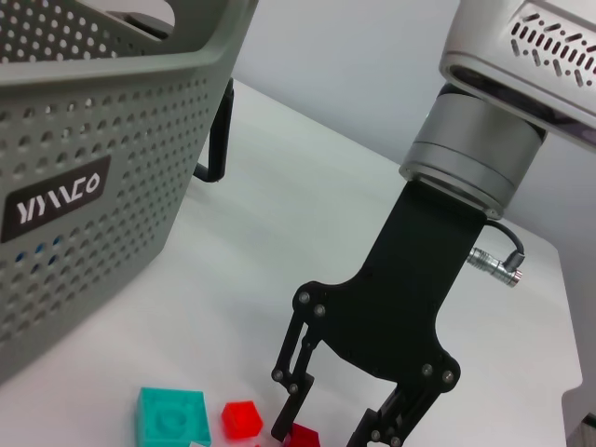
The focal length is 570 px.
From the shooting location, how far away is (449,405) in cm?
38.0

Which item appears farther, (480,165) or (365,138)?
(365,138)

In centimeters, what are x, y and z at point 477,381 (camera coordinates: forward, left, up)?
(42.0, -13.6, -11.3)

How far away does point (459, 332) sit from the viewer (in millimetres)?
475

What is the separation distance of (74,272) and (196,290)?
0.408ft

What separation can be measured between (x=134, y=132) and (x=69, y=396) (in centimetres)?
12.7

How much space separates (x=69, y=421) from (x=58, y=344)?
0.160 feet

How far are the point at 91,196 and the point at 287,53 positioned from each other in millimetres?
708

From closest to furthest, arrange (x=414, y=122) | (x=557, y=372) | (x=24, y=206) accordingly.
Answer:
(x=24, y=206) → (x=557, y=372) → (x=414, y=122)

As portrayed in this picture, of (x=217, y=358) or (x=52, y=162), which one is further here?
(x=217, y=358)

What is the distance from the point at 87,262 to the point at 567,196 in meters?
0.760

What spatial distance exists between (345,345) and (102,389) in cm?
12.1

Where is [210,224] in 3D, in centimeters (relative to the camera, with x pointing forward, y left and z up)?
(46.4, 6.7, 0.2)

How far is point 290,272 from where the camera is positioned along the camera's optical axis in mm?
448

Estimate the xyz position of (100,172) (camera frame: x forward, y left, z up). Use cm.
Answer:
(23.6, 8.0, 2.3)

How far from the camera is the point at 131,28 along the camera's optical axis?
1.260 feet

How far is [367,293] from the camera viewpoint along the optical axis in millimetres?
257

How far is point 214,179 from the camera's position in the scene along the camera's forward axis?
488 mm

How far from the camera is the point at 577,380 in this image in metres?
0.489

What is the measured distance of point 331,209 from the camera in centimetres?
59.9

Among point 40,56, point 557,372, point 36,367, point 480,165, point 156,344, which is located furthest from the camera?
point 557,372

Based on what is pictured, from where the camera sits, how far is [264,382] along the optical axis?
1.074 feet

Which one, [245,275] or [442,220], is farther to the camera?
[245,275]
